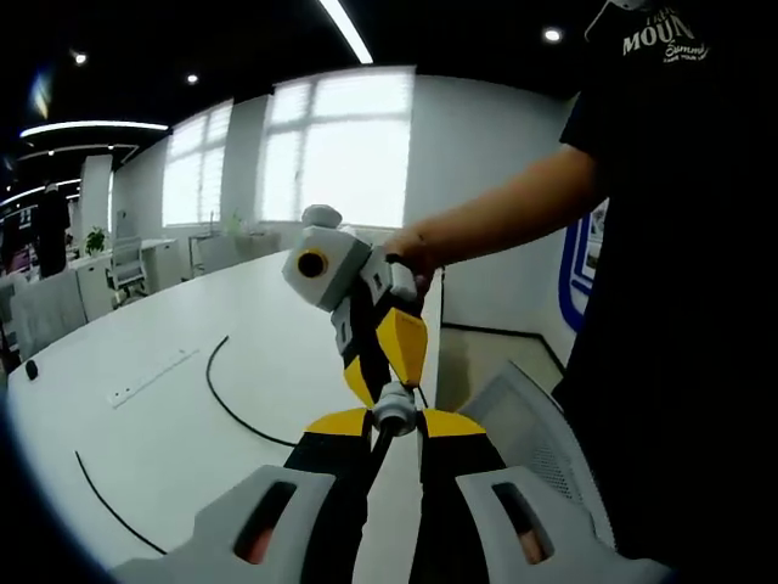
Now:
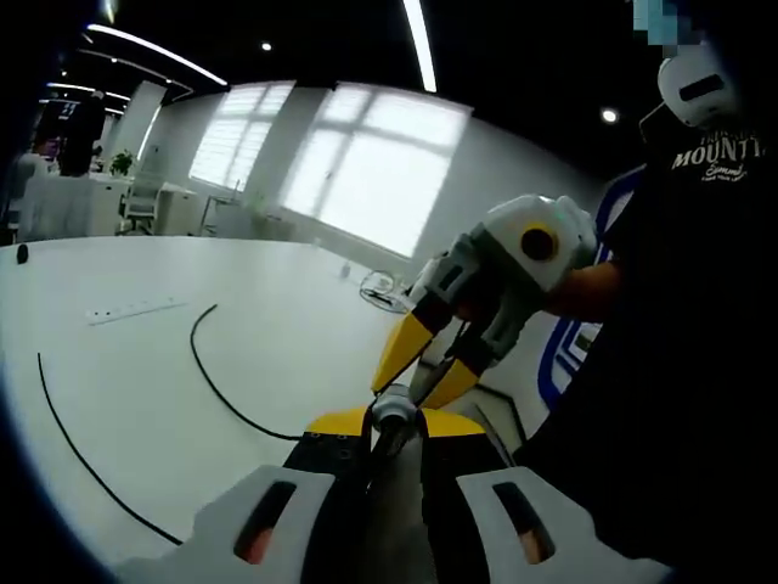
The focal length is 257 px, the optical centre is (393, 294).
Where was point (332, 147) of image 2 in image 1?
[291, 148]
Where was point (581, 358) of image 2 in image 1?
[592, 276]
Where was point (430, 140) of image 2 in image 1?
[384, 110]
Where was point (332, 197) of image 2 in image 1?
[306, 194]
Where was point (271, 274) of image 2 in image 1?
[269, 289]
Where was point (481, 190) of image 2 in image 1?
[449, 142]
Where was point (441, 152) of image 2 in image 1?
[399, 117]
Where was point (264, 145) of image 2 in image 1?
[224, 169]
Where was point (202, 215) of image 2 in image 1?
[189, 257]
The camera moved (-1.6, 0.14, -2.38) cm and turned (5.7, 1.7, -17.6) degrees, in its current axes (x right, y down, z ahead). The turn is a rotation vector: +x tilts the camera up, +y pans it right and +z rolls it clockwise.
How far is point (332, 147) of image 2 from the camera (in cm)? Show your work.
In image 1: (291, 148)
Lens distortion: too large to triangulate
Estimated depth ≈ 247.8 cm
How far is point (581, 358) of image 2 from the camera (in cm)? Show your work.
In image 1: (592, 276)
Lens distortion: too large to triangulate
Estimated depth ≈ 149.5 cm
